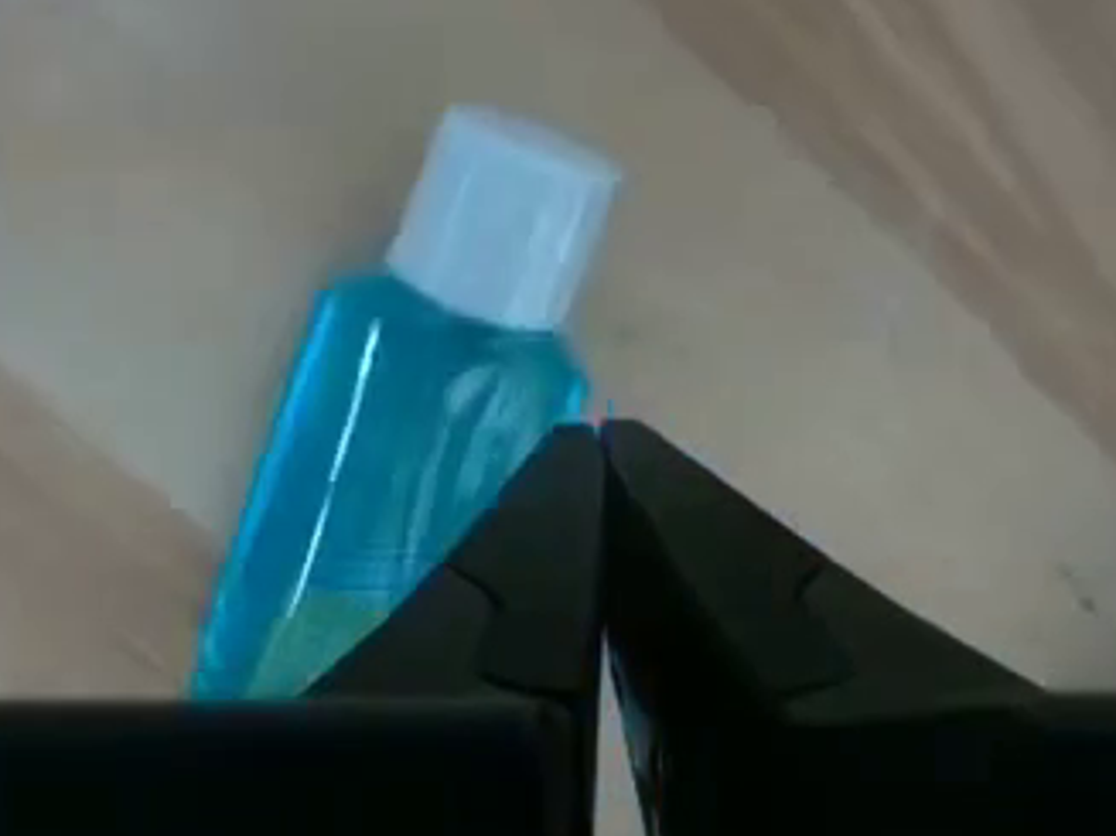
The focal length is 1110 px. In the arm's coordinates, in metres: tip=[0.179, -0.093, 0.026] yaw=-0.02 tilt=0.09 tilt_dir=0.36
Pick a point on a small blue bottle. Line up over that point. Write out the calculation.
Small blue bottle: at (397, 438)
Going straight down, the gripper lands at: (559, 316)
Gap right in the picture ≈ -0.022 m
Gap up in the picture ≈ -0.015 m
Picture right, in the arm's axes = (cos(yaw), sin(yaw)) = (cos(-0.02), sin(-0.02)) = (1.000, -0.020)
Picture up, in the arm's axes = (-sin(yaw), cos(yaw)) = (0.020, 1.000)
Move = gap right · picture right + gap up · picture up = -0.022 · (1.000, -0.020) + (-0.015) · (0.020, 1.000) = (-0.022, -0.015) m
New position = tip + move = (0.179, -0.093) + (-0.022, -0.015) = (0.157, -0.108) m
Length of the move = √((-0.022)² + (-0.015)²) = 0.027 m
Already lined up (within 0.02 m)? 0.027 ≥ 0.02, so no
